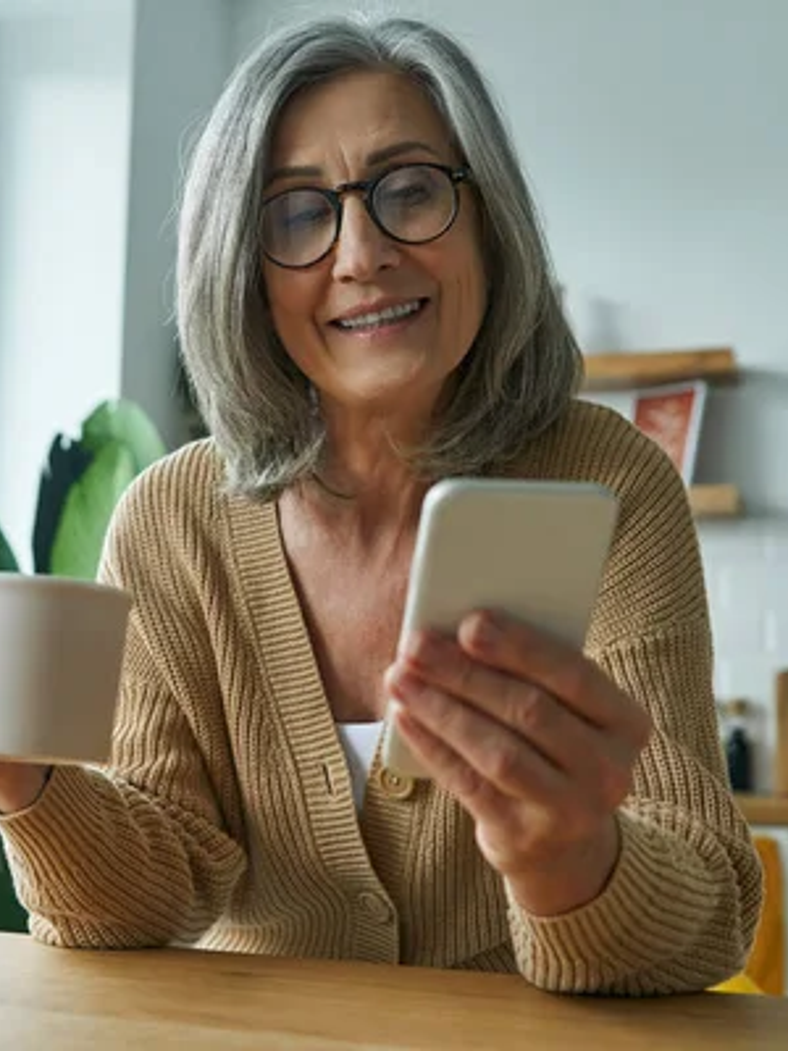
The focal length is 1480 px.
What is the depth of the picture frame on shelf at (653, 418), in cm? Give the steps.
Edge pixels: (586, 394), (690, 485)
Actual size ≈ 34.8 cm
Size in pixels = √((690 - 586)² + (485 - 394)²) = 138 px
Depth = focal length × actual size / size in pixels = 1480 × 34.8 / 138 = 373.2 cm
